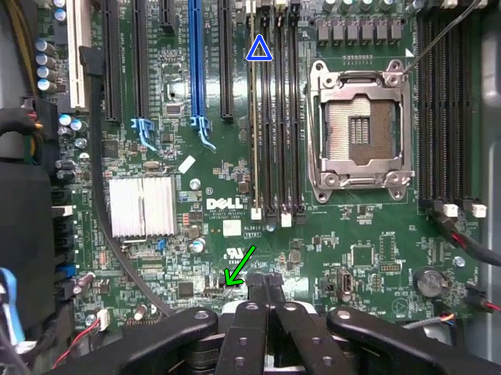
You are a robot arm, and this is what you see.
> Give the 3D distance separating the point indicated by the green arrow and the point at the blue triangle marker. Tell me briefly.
roughly 0.171 m
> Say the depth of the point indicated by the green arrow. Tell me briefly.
0.222 m.
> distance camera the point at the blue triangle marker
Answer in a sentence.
It's roughly 0.221 m from the lens.
